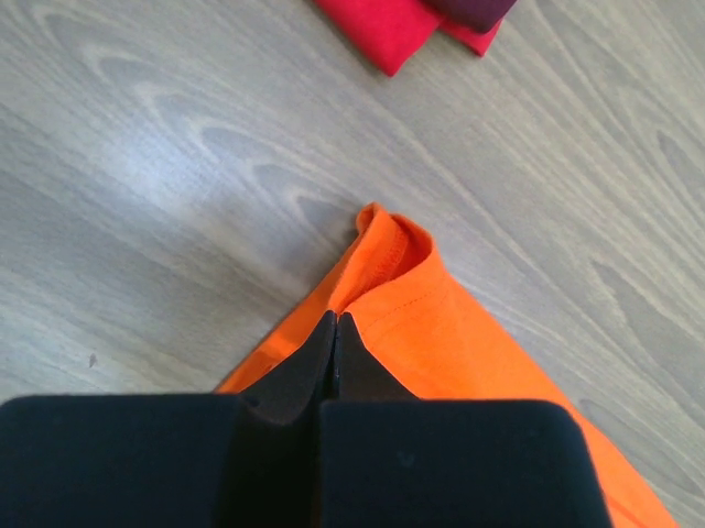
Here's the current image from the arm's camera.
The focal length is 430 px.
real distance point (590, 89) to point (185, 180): 230mm.
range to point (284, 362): 100mm.
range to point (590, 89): 249mm.
